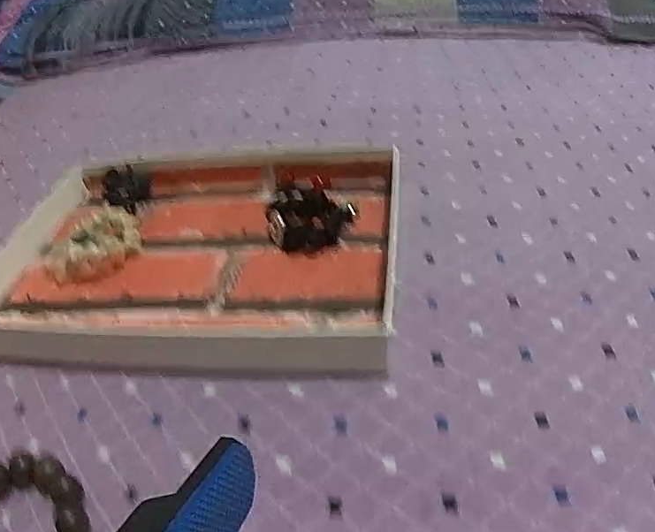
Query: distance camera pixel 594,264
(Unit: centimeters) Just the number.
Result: 37
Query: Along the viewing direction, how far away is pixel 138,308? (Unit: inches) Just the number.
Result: 15
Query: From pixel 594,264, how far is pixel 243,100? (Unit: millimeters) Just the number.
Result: 534
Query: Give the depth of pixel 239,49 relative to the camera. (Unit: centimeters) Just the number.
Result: 101
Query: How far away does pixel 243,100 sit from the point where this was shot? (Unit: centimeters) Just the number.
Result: 73
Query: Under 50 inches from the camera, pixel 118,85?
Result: Yep.
